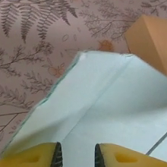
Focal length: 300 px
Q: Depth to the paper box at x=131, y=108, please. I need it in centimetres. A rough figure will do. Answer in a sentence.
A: The estimated depth of the paper box at x=131, y=108 from the camera is 11 cm.
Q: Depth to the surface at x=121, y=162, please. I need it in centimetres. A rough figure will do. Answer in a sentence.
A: The estimated depth of the surface at x=121, y=162 from the camera is 8 cm.
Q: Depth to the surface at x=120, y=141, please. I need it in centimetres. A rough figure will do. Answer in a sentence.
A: The estimated depth of the surface at x=120, y=141 from the camera is 12 cm.
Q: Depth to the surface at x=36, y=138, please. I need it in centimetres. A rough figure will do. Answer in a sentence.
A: The estimated depth of the surface at x=36, y=138 from the camera is 9 cm.
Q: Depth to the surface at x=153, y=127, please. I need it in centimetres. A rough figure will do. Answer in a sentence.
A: The estimated depth of the surface at x=153, y=127 from the camera is 12 cm.
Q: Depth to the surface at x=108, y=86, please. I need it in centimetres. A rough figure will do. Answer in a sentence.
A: The estimated depth of the surface at x=108, y=86 from the camera is 10 cm.
